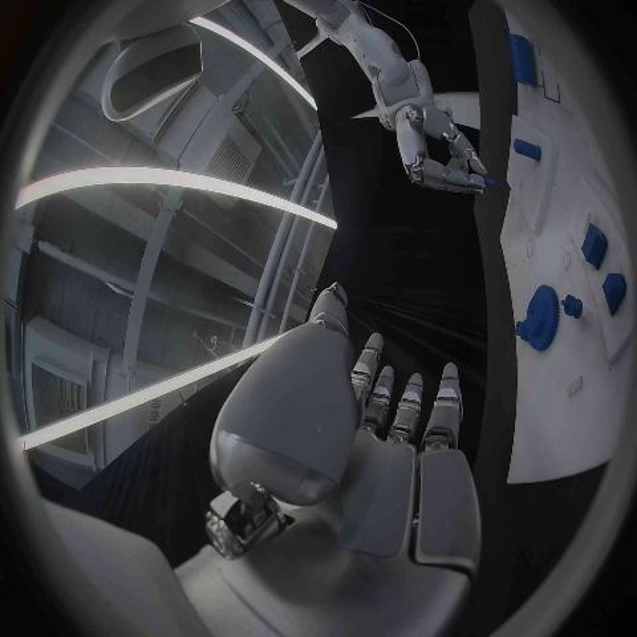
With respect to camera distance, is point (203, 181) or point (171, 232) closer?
point (203, 181)

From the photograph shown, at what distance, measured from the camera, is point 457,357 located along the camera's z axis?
0.865 m

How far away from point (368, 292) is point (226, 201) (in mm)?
1875

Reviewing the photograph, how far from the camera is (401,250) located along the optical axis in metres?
1.309

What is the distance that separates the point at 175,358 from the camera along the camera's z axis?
5.784 ft

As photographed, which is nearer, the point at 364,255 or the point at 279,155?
the point at 364,255

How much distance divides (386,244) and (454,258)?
1.827 ft

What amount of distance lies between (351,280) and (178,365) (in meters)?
2.183

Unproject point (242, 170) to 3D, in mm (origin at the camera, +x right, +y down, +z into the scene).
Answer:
(-1038, -1592, 1927)

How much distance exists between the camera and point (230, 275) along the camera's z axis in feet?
6.781

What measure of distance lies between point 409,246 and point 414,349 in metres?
0.699

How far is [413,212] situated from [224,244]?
6.743ft

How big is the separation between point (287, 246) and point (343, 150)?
4.041 ft

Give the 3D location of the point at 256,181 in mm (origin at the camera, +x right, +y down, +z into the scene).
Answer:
(-892, -1562, 2130)

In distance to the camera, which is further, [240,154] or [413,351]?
[240,154]

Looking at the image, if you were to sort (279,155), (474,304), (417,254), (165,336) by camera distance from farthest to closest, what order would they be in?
1. (279,155)
2. (165,336)
3. (417,254)
4. (474,304)

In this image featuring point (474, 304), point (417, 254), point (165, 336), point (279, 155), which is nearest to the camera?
point (474, 304)

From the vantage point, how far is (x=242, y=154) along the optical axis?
73.06 inches

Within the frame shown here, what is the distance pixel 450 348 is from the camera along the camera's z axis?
91.6 cm

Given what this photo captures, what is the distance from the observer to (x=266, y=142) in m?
2.000

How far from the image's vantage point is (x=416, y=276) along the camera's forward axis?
1.193 m

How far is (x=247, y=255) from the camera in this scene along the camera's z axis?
86.50 inches

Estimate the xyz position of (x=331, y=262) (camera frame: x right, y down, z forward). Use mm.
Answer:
(101, -444, 1668)
